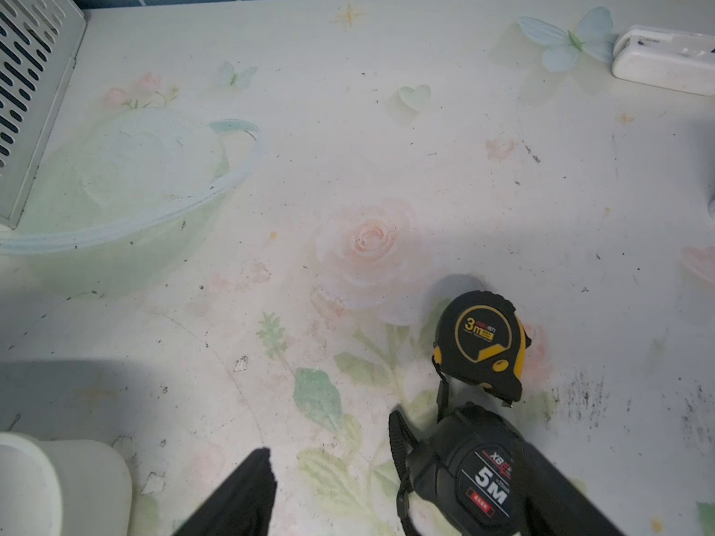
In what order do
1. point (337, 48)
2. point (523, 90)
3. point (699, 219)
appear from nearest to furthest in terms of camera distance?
point (699, 219)
point (523, 90)
point (337, 48)

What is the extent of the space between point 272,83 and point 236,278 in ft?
0.689

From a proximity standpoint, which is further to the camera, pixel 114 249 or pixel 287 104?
pixel 287 104

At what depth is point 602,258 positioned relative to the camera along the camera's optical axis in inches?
9.83

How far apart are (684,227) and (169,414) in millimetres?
453

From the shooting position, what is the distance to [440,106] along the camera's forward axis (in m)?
0.323

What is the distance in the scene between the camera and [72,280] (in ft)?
0.967

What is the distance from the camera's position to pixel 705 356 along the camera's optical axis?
0.215 metres

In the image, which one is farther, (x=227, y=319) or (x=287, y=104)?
(x=287, y=104)

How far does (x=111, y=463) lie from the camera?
8.59 inches

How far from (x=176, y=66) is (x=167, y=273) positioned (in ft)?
0.771

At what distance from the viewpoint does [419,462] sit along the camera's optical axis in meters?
0.182

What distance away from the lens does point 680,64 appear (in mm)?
281

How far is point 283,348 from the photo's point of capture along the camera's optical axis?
0.253 m

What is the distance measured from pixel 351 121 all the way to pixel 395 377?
239 millimetres

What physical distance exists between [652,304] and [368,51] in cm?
36.2

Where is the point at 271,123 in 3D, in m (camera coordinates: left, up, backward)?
(0.087, 0.138, -0.336)

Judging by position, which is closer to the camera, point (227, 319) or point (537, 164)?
point (227, 319)

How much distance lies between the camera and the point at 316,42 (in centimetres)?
37.1

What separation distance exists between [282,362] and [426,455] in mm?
127

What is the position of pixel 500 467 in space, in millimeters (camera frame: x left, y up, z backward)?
(-81, -106, -166)

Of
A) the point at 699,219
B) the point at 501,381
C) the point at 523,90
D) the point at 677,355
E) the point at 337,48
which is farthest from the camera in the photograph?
the point at 337,48

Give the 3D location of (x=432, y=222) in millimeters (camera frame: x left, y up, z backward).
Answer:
(-70, 38, -278)
